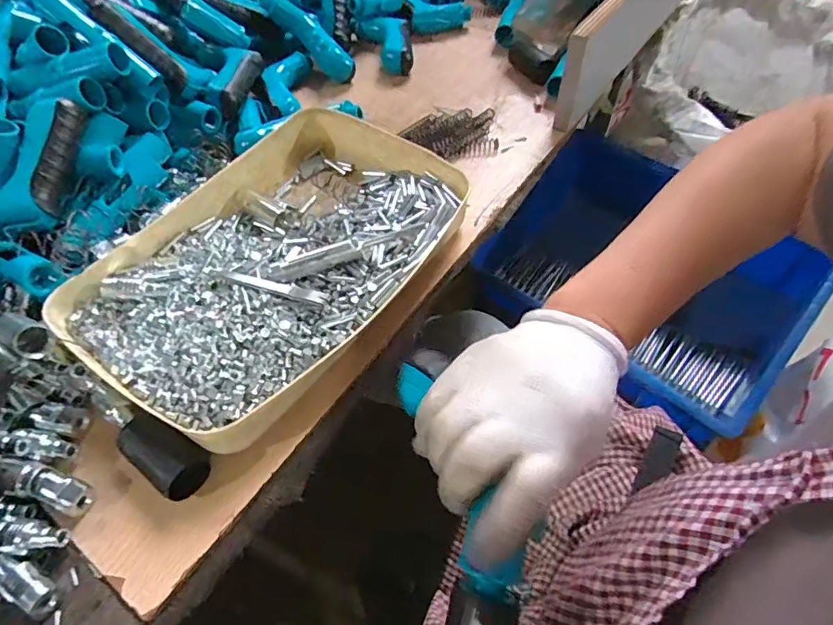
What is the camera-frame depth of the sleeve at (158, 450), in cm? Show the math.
Opposite edges: (121, 428), (202, 485)
Actual size parallel to the image plane ≈ 7.0 cm
Size in pixels = √((202 − 121)² + (485 − 428)²) = 99 px
Focal length ≈ 500 px
Depth = focal length × actual size / size in pixels = 500 × 7.0 / 99 = 35.4 cm
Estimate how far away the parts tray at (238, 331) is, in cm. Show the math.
Opposite edges: (389, 133), (124, 399)
Actual size parallel to the image plane ≈ 33.8 cm
Size in pixels = √((389 − 124)² + (399 − 133)²) = 375 px
Depth = focal length × actual size / size in pixels = 500 × 33.8 / 375 = 45.1 cm
